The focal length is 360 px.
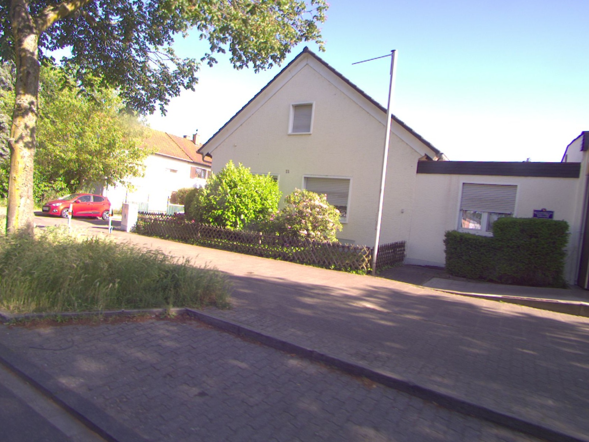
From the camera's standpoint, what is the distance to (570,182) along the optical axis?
9.23 metres

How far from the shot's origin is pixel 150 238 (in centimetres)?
1244

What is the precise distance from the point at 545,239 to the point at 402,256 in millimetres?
3725

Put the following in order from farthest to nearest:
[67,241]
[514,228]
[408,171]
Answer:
[408,171]
[514,228]
[67,241]

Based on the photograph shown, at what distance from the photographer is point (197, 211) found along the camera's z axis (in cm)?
1200

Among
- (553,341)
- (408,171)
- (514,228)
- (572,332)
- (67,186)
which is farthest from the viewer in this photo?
(67,186)

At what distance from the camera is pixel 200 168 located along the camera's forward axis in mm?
39534

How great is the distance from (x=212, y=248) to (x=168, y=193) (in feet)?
88.3

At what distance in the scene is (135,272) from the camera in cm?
530

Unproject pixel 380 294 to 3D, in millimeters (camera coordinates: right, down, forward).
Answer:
(1644, 1354, 6922)

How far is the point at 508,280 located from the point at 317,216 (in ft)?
16.6

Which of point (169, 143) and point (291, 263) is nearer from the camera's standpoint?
point (291, 263)

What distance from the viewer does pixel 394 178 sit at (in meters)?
11.5

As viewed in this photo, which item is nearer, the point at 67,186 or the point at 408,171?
the point at 408,171

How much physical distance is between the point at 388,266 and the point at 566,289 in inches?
159

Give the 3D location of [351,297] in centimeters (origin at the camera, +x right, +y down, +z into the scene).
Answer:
(100, 131, 640)

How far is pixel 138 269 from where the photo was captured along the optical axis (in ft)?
17.8

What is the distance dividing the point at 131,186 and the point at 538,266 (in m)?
28.1

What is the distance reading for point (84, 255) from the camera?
5.33 metres

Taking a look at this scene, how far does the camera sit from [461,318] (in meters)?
5.69

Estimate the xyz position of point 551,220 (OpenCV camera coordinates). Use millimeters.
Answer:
(6021, -20, 8561)

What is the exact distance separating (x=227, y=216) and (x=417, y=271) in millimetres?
5879
